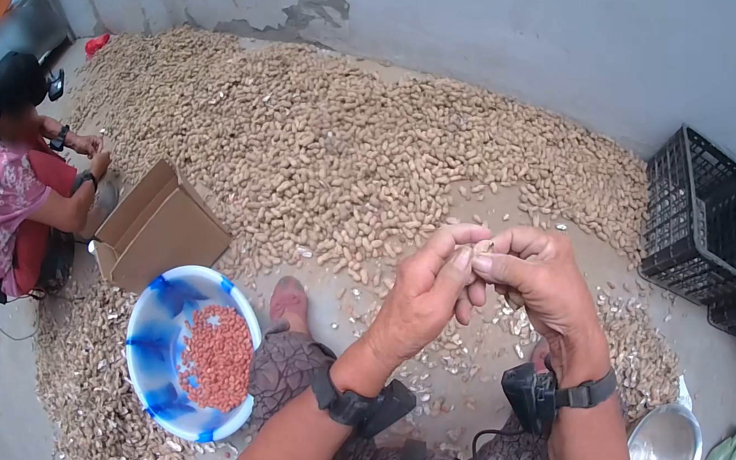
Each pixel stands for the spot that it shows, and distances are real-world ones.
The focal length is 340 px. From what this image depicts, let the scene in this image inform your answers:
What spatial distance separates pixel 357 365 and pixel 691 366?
3.183ft

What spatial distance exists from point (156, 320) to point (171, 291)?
0.077m

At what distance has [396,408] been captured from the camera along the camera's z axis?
283 mm

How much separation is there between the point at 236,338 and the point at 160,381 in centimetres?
22.4

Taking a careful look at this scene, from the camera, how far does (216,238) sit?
2.552 ft

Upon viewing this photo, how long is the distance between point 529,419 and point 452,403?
44.5 centimetres

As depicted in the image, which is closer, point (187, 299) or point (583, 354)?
point (583, 354)

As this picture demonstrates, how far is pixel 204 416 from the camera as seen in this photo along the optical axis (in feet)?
1.983

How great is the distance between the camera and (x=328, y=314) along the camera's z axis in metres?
0.746

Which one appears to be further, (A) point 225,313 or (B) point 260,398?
(A) point 225,313

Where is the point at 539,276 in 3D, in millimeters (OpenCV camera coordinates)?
(127, 35, 228)

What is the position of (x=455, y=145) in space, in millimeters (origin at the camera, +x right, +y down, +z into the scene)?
(229, -227, 865)

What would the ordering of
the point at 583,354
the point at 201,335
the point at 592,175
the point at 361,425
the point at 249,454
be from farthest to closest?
1. the point at 592,175
2. the point at 201,335
3. the point at 361,425
4. the point at 249,454
5. the point at 583,354

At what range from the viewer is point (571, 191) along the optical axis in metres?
0.798

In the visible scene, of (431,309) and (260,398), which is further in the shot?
(260,398)

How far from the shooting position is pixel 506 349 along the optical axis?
681mm

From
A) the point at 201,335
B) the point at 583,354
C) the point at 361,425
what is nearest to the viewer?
the point at 583,354

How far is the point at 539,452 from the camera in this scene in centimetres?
28.7

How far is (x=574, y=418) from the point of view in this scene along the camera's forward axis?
0.731 ft

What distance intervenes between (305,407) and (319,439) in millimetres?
32

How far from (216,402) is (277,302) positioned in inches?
11.25

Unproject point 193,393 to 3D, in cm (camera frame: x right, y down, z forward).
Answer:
(-42.9, 36.6, 65.5)

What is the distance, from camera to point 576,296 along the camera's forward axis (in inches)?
8.62
